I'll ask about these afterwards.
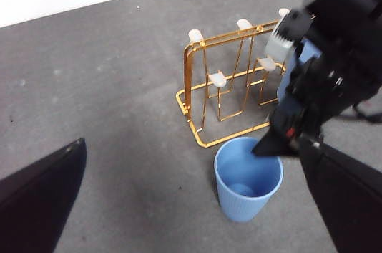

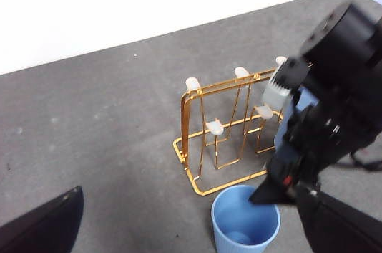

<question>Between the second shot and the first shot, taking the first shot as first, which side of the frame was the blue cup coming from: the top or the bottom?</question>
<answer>the top</answer>
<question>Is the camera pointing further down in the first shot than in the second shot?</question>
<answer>yes</answer>
